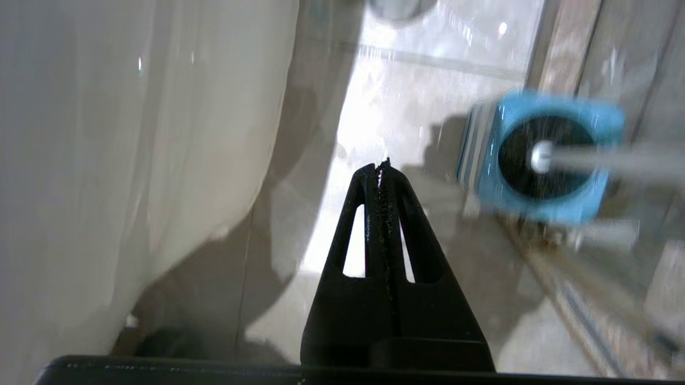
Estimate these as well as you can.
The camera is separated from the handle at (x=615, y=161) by 26cm.
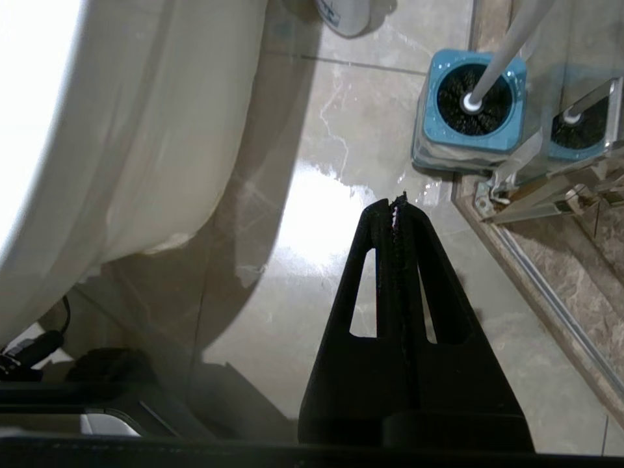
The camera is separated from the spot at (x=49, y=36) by 22cm.
